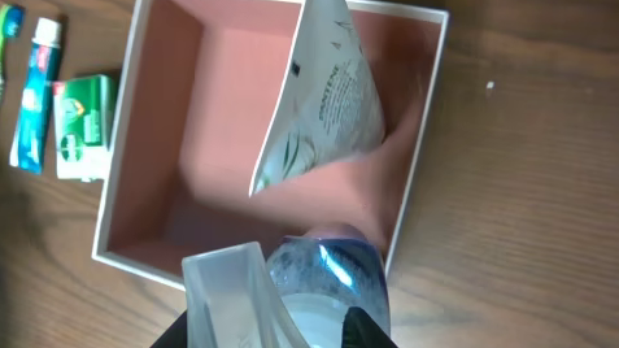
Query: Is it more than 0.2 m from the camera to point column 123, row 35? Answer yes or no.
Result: Yes
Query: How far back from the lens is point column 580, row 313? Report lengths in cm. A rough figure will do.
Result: 30 cm
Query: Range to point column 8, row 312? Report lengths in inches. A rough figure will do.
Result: 16 in
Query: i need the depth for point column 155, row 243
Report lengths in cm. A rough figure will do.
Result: 34 cm
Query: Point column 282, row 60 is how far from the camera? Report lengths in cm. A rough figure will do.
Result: 34 cm
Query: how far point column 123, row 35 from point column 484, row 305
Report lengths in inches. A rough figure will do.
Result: 15 in
